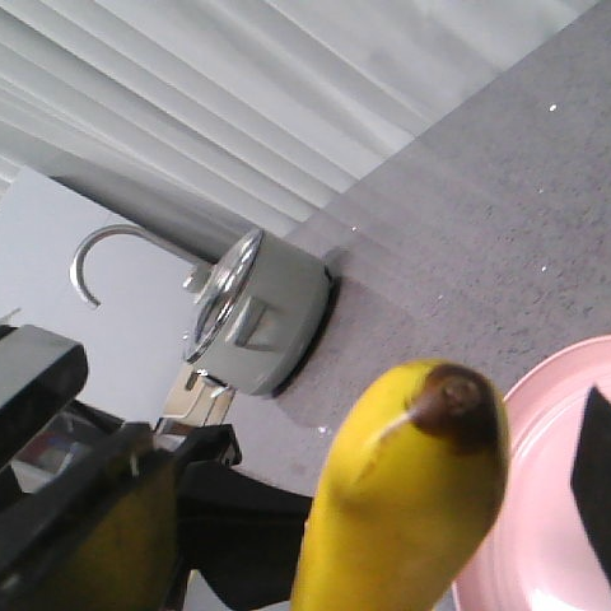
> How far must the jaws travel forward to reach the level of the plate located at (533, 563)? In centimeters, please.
19.0
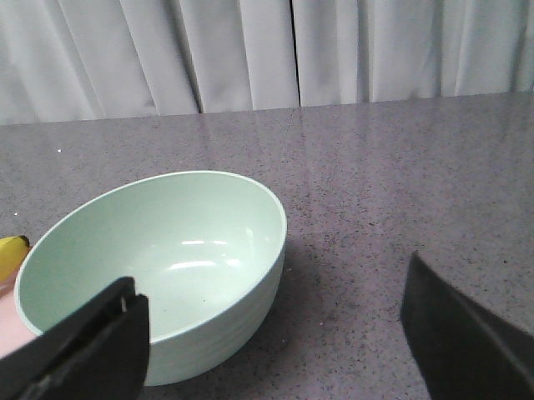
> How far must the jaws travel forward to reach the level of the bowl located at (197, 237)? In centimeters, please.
27.0
